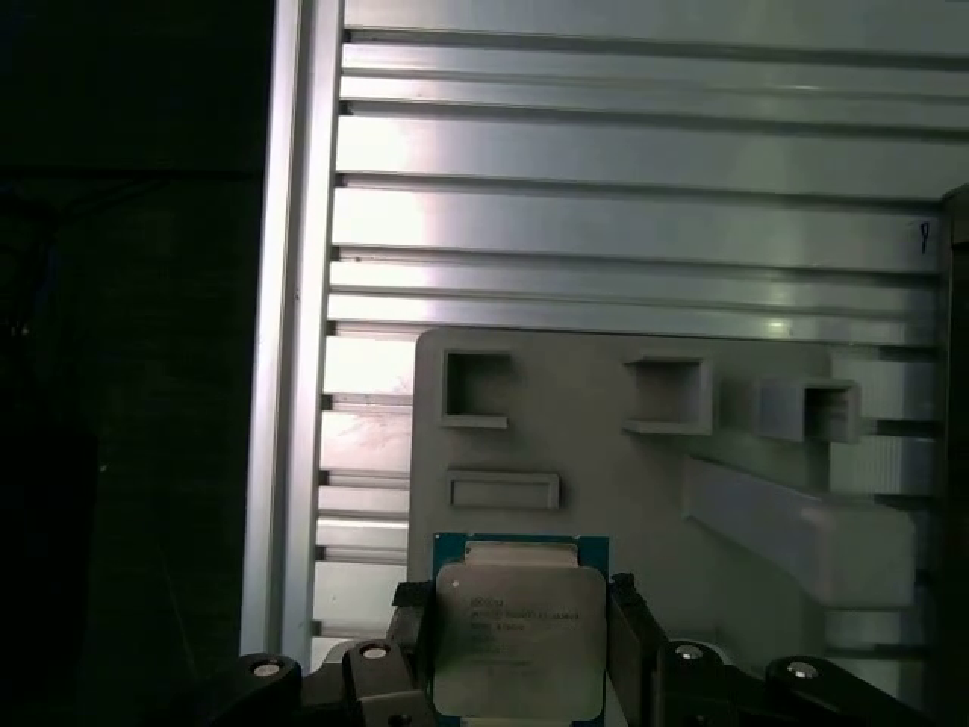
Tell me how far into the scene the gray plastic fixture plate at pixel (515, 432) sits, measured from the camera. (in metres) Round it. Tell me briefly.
About 0.31 m.
